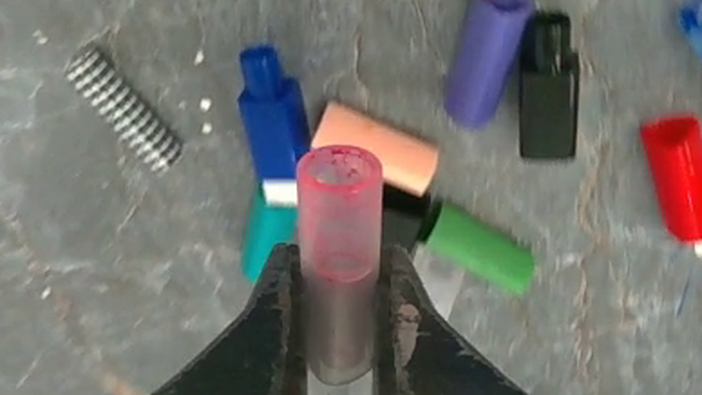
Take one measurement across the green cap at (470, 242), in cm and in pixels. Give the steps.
Real size ≈ 3.1 cm
Edge pixels: (430, 221), (532, 275)
Size in pixels = sqrt((532 - 430)^2 + (275 - 221)^2) = 115 px
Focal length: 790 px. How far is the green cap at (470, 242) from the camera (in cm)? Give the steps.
Depth = focal length * real size / size in pixels = 790 * 3.1 / 115 = 21.3 cm
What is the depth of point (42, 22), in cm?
19.6
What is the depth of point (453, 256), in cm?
20.2
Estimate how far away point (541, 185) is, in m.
0.20
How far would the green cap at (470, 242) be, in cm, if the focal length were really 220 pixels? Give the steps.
Depth = focal length * real size / size in pixels = 220 * 3.1 / 115 = 5.9 cm
